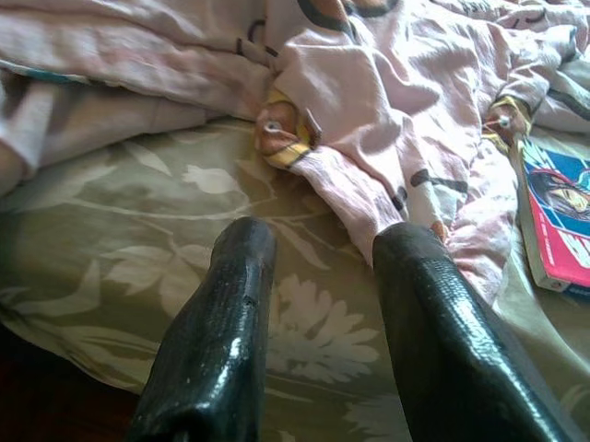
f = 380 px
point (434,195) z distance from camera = 26.9 centimetres
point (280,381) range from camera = 28.0 centimetres
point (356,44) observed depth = 31.2 centimetres
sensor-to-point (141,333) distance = 27.5 centimetres
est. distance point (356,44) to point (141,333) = 28.7 centimetres
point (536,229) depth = 28.1 centimetres
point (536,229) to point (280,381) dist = 22.7 centimetres
